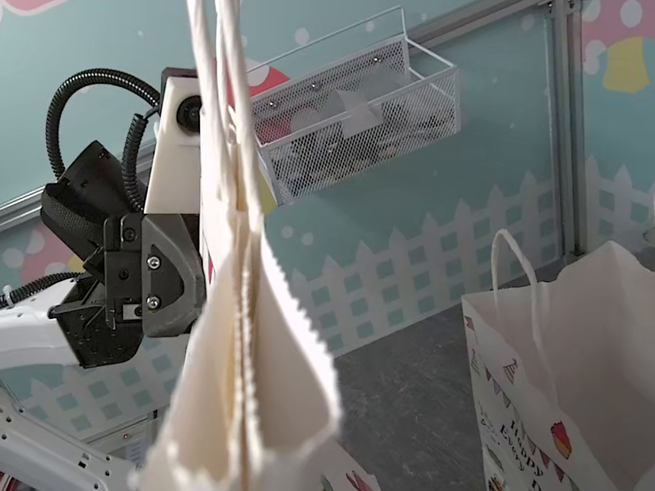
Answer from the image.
Operator: Is the point at column 603, row 267 or the point at column 294, row 72 the nearer one?
Robot: point at column 603, row 267
Operator: Could you work out the distance between the point at column 434, row 393 and the point at column 603, row 267 (centimetres)? Just the number.
Robot: 34.0
Operator: Please estimate how far the point at column 424, row 341 lies from the point at column 357, row 335. Answer in centimetres. Just the number.
Robot: 13.5
Operator: Give me the range from the camera to the point at column 303, row 168. Answer in centimetres. Just the number.
Robot: 65.1
Operator: Guess how far the point at column 357, row 335 is from the lens. Answer in centimetres. Just the number.
Robot: 94.3
Operator: Straight-line distance, the point at column 374, row 146 to the point at column 294, row 72 (centimetres)? Just the number.
Robot: 17.1
Operator: Between the point at column 424, row 341 and the point at column 374, row 146, which is at greater depth?
Robot: point at column 424, row 341
